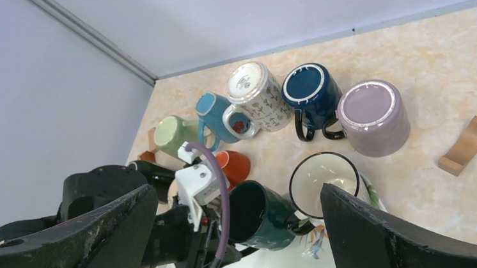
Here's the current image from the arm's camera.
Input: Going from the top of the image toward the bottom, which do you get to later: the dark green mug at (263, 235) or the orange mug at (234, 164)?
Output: The dark green mug.
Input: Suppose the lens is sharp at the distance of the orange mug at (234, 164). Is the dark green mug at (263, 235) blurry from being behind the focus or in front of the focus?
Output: In front of the focus.
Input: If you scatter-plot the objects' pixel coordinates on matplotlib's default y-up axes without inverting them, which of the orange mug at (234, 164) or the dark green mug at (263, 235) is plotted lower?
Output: The orange mug.
